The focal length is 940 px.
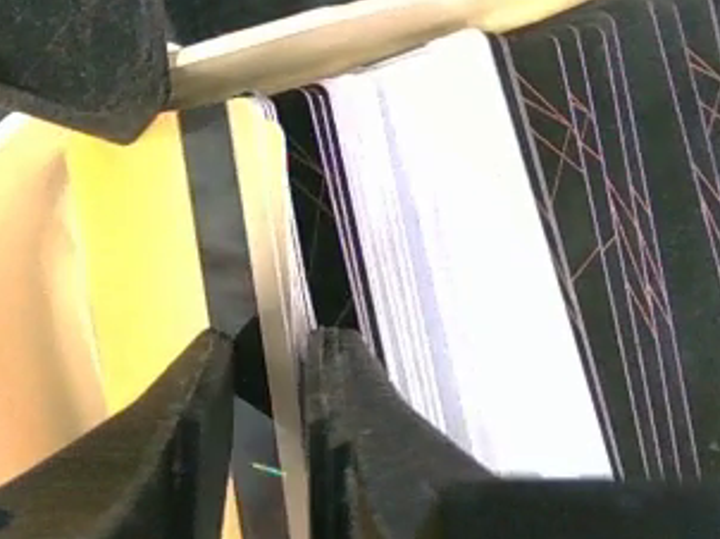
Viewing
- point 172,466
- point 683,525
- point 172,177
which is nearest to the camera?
point 683,525

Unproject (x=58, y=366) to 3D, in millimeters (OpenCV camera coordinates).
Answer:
(-61, 20, 189)

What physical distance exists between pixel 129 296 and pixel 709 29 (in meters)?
0.104

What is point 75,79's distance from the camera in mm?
134

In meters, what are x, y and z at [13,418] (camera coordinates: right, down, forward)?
(-0.067, 0.029, 0.178)

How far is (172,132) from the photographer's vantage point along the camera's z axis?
0.499 feet

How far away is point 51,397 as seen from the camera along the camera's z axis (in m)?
0.186

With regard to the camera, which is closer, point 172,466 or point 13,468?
point 172,466

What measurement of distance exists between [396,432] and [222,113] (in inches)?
2.84

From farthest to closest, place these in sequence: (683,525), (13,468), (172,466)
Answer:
1. (13,468)
2. (172,466)
3. (683,525)

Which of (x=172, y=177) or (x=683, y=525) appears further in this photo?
(x=172, y=177)

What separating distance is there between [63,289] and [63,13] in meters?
0.077

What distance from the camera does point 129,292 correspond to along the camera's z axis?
0.517ft

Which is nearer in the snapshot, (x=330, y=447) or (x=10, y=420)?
(x=330, y=447)

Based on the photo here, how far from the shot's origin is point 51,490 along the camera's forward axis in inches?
3.18

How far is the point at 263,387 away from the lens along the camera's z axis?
14.8 centimetres

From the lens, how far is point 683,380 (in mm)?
158

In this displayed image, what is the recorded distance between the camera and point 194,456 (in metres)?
0.091

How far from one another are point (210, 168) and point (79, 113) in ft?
0.074

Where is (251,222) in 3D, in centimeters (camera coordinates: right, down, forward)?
(-1.7, -0.8, 14.9)

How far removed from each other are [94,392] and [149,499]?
11.8cm

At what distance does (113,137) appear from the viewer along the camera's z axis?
0.147 meters

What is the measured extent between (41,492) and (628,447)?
0.109 metres
